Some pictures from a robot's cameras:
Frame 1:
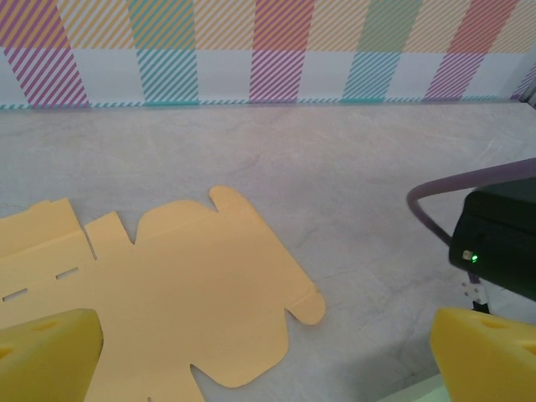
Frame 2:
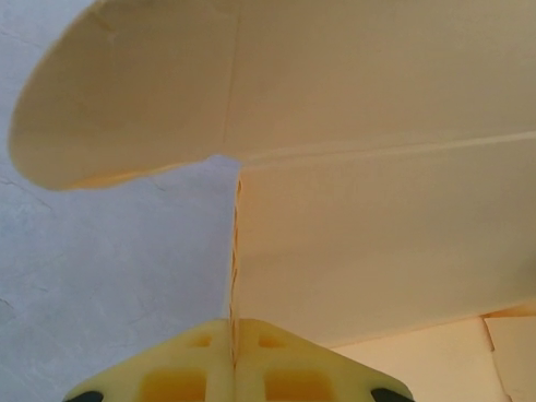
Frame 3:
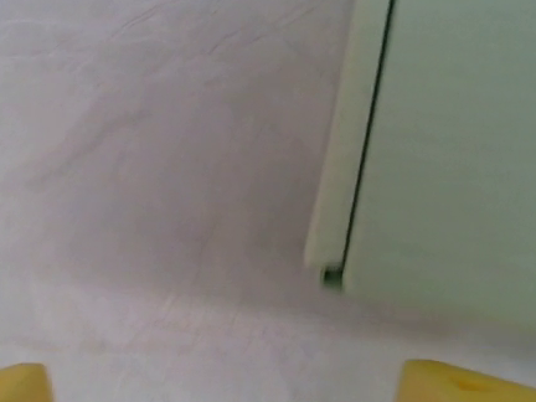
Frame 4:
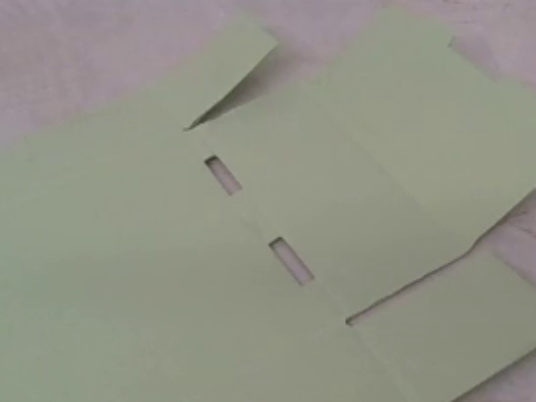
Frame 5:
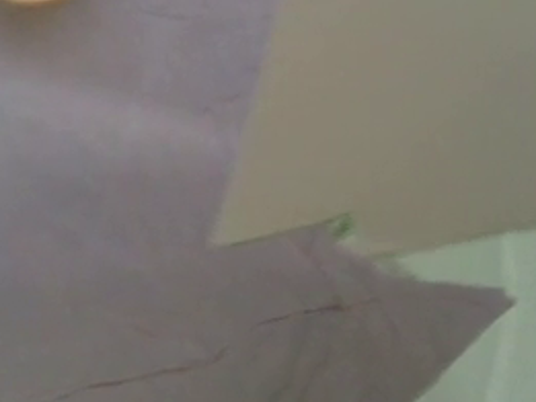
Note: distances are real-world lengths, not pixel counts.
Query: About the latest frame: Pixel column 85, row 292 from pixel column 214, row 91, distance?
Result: 6.0 cm.
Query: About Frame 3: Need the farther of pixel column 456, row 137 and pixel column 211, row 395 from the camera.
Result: Pixel column 211, row 395.
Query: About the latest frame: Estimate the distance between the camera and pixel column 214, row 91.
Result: 19.7 cm.
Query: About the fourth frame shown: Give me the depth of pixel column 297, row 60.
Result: 29.6 cm.
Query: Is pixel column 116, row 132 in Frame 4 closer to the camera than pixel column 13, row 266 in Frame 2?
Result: Nope.
